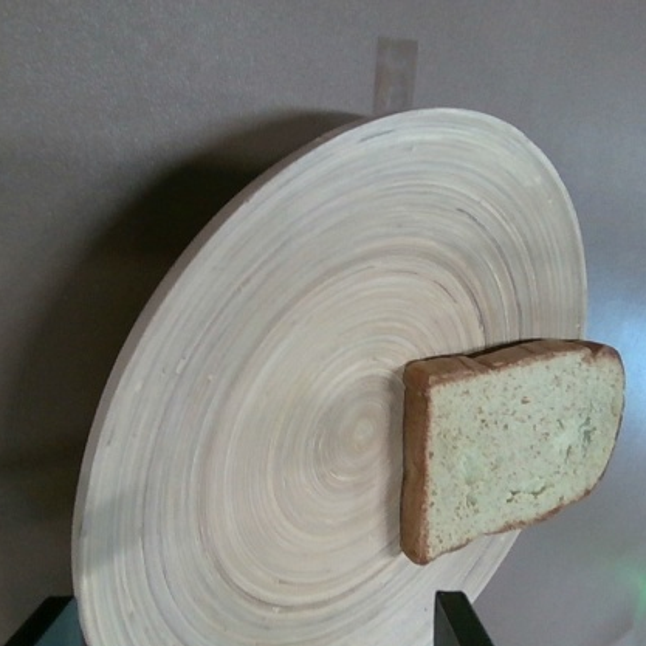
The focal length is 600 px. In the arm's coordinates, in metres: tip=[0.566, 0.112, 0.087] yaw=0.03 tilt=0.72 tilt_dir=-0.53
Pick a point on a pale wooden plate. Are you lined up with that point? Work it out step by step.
Pale wooden plate: pixel (253, 603)
Spot straight below the gripper: (157, 494)
Offset right in the image ≈ 0.042 m
Offset up in the image ≈ -0.088 m
Image right, in the arm's axes = (cos(yaw), sin(yaw)) = (cos(0.03), sin(0.03)) = (1.000, 0.030)
Image up, in the arm's axes = (-sin(yaw), cos(yaw)) = (-0.030, 1.000)
Move = offset right × image right + offset up × image up = 0.042 × (1.000, 0.030) + (-0.088) × (-0.030, 1.000) = (0.045, -0.087) m
New position = tip + move = (0.566, 0.112) + (0.045, -0.087) = (0.611, 0.025) m
Length of the move = √(0.045² + (-0.087)²) = 0.098 m
Lined up (within 0.02 m)? 0.098 ≥ 0.02, so no
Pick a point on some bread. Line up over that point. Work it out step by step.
Bread: pixel (511, 426)
Spot straight below the gripper: (157, 494)
Offset right in the image ≈ 0.195 m
Offset up in the image ≈ -0.038 m (measured parallel to the ground, though from here the point appears above the landing spot)
Image right, in the arm's axes = (cos(yaw), sin(yaw)) = (cos(0.03), sin(0.03)) = (1.000, 0.030)
Image up, in the arm's axes = (-sin(yaw), cos(yaw)) = (-0.030, 1.000)
Move = offset right × image right + offset up × image up = 0.195 × (1.000, 0.030) + (-0.038) × (-0.030, 1.000) = (0.196, -0.032) m
New position = tip + move = (0.566, 0.112) + (0.196, -0.032) = (0.762, 0.080) m
Length of the move = √(0.196² + (-0.032)²) = 0.199 m
Lined up before moving (within 0.02 m)? 0.199 ≥ 0.02, so no
